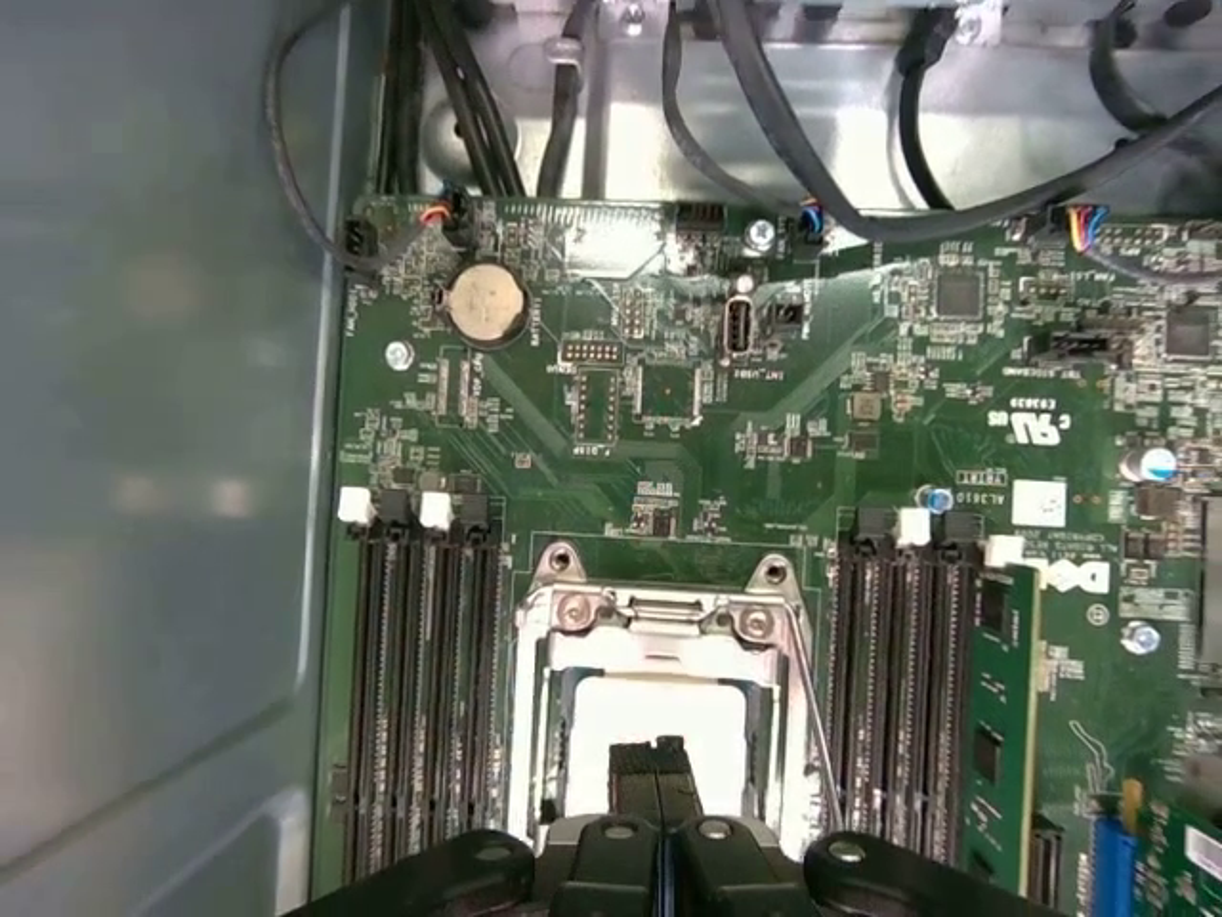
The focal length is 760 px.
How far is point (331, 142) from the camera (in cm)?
19.7
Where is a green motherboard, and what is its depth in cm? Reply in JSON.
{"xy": [965, 430], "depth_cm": 19.5}
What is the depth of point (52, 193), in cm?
10.9
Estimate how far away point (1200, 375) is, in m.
0.191
